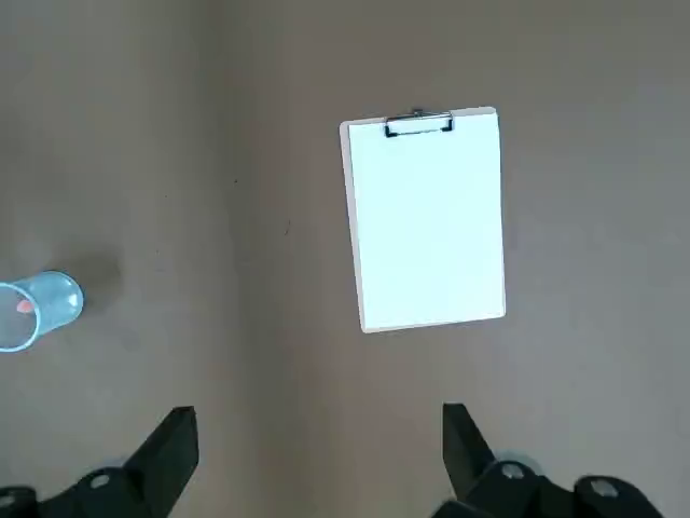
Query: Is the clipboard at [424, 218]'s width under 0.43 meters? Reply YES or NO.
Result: YES
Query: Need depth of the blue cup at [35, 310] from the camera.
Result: 0.514 meters
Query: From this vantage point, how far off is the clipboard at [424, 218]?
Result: 0.606 meters
